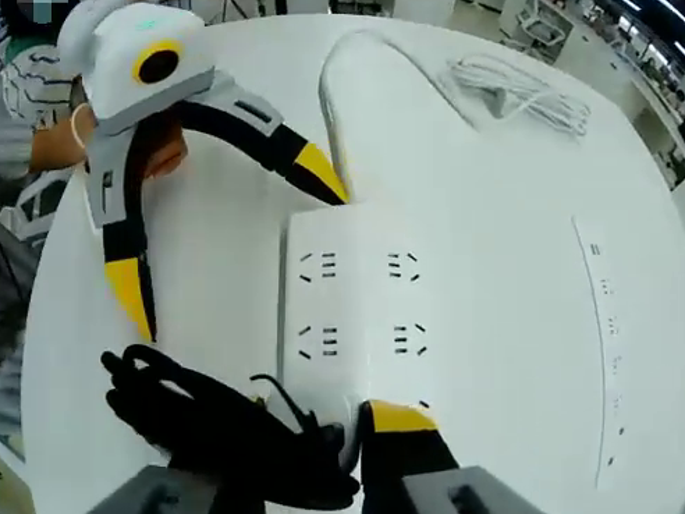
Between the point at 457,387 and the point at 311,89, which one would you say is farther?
the point at 311,89

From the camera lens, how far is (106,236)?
11.6cm

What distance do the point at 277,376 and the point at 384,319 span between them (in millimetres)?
77

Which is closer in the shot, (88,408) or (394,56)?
(88,408)

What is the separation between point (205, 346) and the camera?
177mm

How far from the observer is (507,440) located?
0.531 feet

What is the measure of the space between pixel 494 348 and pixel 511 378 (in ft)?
0.093

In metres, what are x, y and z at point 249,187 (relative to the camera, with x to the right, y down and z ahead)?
(-0.076, -0.059, 0.231)

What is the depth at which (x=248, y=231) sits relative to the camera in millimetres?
214

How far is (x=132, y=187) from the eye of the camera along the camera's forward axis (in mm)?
127

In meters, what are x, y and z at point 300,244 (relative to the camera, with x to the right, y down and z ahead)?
(-0.027, -0.008, 0.184)

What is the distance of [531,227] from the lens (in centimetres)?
23.8

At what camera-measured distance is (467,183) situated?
0.250 m

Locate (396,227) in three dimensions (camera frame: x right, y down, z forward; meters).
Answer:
(0.036, -0.019, 0.192)

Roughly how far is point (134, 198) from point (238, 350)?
0.116 meters

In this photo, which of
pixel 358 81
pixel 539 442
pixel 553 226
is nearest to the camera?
pixel 539 442

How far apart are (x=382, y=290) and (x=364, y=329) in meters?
0.025

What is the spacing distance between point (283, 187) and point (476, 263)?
0.168 meters

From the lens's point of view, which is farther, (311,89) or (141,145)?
(311,89)

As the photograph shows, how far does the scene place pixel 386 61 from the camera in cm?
33.3

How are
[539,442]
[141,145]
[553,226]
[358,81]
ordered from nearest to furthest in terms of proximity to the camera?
[141,145] < [539,442] < [553,226] < [358,81]

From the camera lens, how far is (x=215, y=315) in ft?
0.611

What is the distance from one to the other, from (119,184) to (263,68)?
11.13 inches
